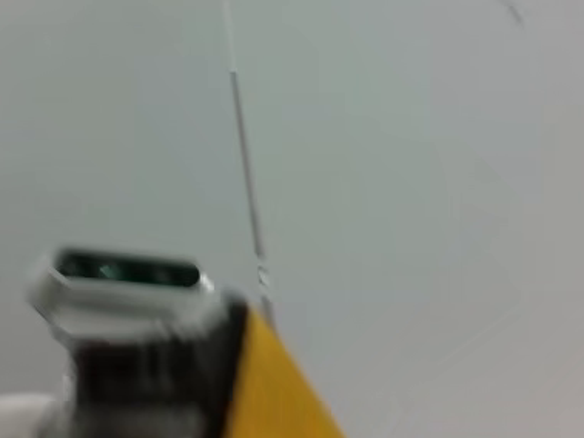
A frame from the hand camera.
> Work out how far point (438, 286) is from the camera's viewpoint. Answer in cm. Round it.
Roughly 80 centimeters.
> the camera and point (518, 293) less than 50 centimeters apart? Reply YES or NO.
NO.
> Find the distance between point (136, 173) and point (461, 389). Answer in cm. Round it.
Roughly 33 centimeters.
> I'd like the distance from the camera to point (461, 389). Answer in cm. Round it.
Roughly 81 centimeters.
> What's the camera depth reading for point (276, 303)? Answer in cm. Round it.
Roughly 78 centimeters.
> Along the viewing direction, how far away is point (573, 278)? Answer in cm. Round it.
Roughly 81 centimeters.
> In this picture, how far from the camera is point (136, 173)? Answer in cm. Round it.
Roughly 75 centimeters.
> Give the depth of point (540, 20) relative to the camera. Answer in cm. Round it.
Roughly 76 centimeters.
